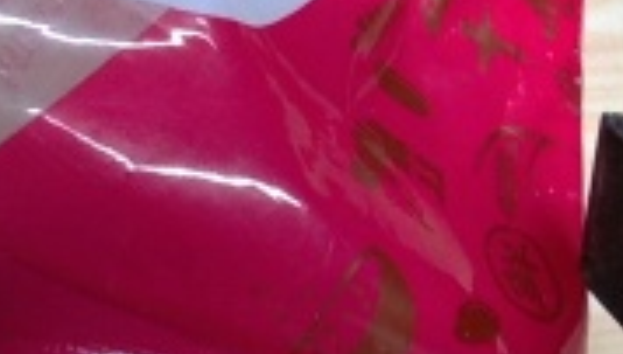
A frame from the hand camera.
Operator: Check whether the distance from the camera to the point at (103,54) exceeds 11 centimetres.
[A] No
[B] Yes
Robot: A
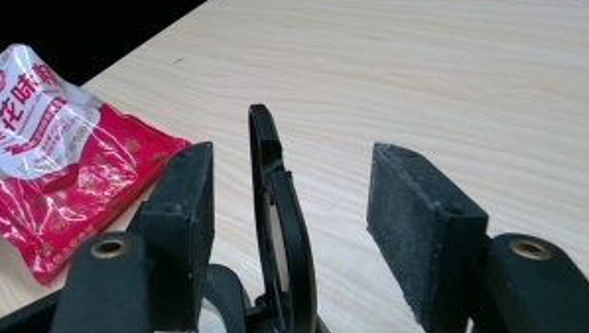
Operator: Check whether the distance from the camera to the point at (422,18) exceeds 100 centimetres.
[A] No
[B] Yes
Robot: A
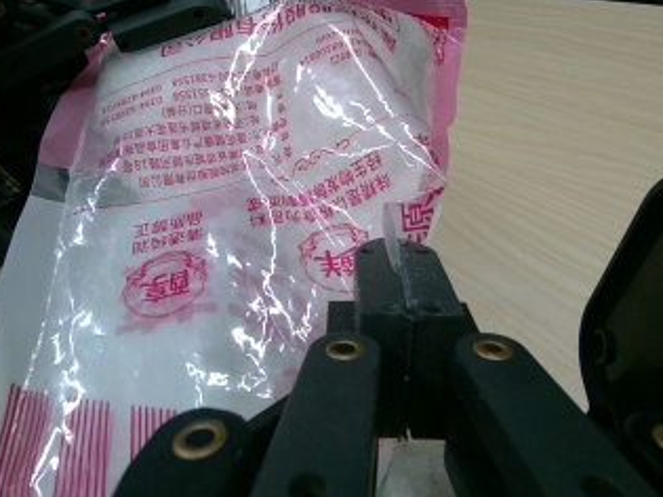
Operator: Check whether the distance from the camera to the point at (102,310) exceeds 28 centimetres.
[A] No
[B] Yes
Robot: A
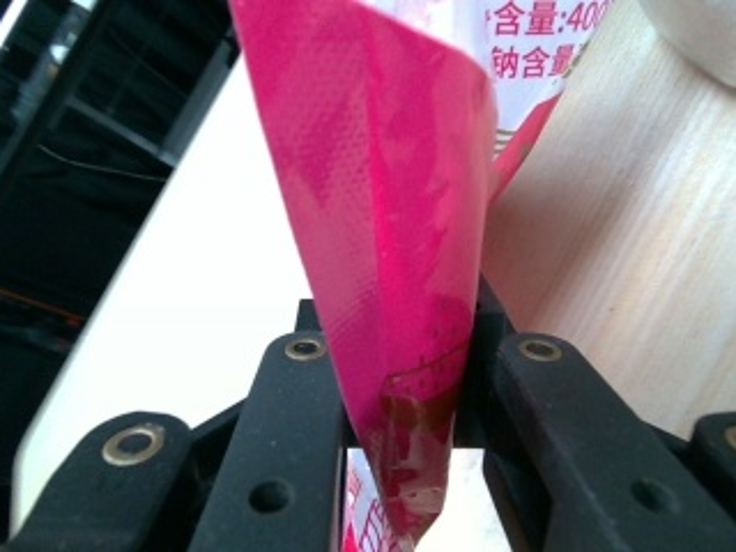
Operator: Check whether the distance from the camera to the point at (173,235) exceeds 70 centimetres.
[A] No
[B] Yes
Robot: A
